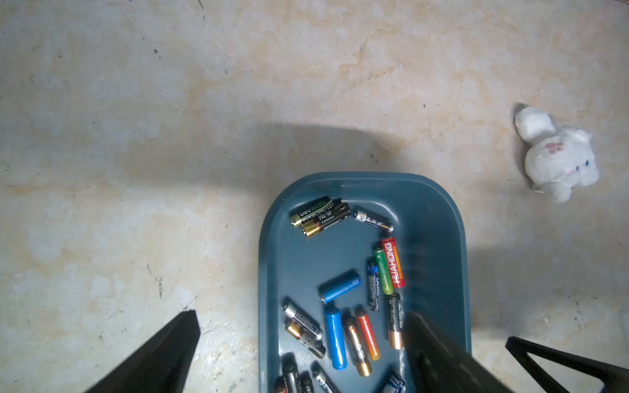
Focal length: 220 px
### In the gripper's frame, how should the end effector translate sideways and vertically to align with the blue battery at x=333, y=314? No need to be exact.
right 2 centimeters, then down 10 centimeters

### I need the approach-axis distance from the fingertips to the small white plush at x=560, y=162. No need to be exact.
about 17 centimeters

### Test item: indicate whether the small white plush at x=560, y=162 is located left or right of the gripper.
right

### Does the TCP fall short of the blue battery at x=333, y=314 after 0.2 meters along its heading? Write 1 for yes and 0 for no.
0

